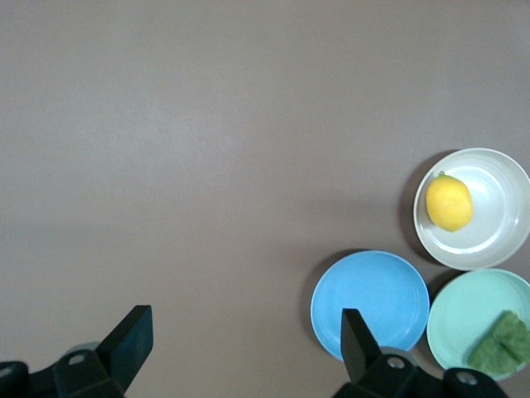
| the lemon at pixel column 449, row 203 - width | 7.2 centimeters |
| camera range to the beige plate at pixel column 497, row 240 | 53.1 centimeters |
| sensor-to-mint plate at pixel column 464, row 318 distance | 55.0 centimeters |
